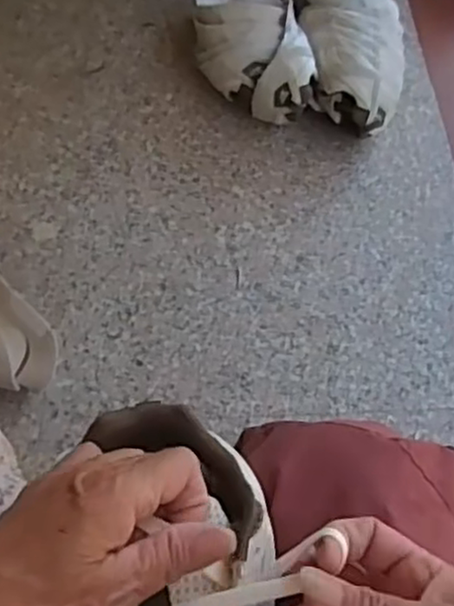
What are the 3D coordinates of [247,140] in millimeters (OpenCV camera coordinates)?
(33, -267, 1107)

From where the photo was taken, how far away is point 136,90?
1158 millimetres

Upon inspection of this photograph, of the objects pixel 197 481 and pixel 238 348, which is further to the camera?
pixel 238 348

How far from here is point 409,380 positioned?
0.903 metres

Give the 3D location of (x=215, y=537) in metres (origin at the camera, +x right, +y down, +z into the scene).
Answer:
(-0.005, 0.104, 0.317)

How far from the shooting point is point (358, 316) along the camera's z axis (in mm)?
945

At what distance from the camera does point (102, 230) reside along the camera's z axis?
1.004 meters

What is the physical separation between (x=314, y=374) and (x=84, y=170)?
1.550 feet

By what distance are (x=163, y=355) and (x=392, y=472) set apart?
0.541 metres

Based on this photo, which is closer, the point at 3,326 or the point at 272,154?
the point at 3,326

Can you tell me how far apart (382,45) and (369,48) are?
0.037 metres

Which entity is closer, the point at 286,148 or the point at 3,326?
the point at 3,326

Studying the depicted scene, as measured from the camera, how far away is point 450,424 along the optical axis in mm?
868

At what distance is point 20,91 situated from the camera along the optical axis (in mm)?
1144

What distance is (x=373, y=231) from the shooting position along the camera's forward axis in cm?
102.3

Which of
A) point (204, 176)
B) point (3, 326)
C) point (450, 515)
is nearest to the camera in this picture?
point (450, 515)

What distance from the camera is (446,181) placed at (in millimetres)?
1082

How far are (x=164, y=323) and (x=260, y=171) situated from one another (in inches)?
12.16

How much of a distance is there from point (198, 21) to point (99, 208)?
0.373 m

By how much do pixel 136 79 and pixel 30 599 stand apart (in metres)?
1.034

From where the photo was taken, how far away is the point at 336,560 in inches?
12.29

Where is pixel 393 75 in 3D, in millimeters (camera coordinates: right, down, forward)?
(272, -371, 1081)

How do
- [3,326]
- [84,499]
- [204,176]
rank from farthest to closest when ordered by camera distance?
[204,176] > [3,326] > [84,499]
